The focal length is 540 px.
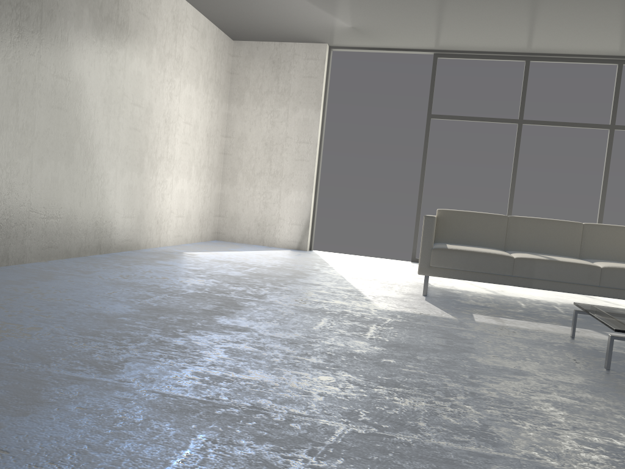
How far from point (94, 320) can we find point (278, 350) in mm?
840

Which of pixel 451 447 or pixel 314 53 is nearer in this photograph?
pixel 451 447

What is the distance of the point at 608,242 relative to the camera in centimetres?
423

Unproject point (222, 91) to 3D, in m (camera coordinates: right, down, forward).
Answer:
(-1.09, -1.74, 6.57)

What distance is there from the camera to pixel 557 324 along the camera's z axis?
3.37 metres

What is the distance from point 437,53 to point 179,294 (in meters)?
4.60

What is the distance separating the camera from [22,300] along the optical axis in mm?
2632

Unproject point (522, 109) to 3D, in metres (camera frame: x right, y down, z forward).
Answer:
(2.39, -1.43, 6.16)

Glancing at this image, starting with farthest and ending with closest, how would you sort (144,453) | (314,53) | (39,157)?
(314,53), (39,157), (144,453)

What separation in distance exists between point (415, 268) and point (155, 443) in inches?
188

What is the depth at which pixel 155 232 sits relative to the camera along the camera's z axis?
536cm

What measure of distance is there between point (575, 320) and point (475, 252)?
39.0 inches

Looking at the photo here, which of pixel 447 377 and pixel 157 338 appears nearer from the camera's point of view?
pixel 447 377

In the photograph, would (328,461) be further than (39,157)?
No

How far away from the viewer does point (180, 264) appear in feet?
14.4

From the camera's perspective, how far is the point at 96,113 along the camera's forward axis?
4266 mm

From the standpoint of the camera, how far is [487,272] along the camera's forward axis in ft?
12.7

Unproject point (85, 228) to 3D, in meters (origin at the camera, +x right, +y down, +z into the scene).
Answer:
(-1.80, -0.05, 4.28)

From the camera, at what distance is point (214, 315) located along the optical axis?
8.88ft

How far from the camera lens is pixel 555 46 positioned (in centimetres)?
577

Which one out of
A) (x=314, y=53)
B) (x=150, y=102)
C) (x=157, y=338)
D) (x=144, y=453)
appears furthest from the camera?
(x=314, y=53)

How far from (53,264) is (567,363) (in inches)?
129

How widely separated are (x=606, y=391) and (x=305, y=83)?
5.23 metres
